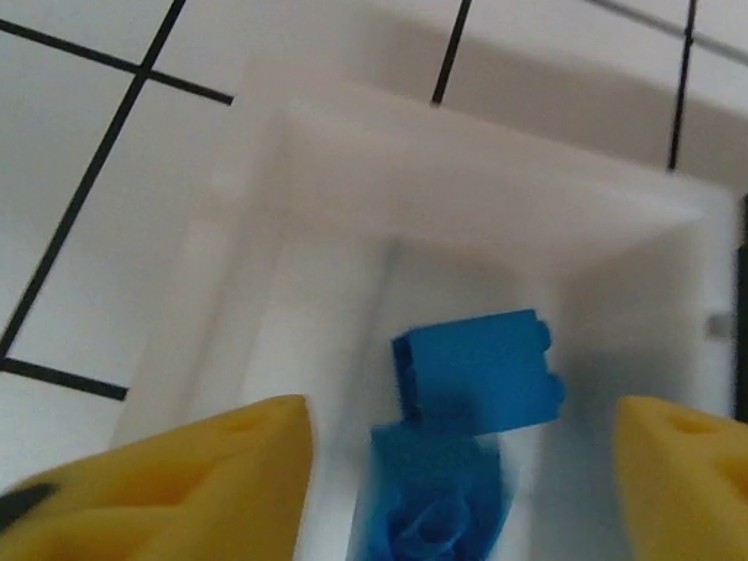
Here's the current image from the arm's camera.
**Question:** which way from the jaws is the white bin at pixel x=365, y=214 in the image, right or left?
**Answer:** left

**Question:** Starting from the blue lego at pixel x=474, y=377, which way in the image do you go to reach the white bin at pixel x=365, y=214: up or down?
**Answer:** up

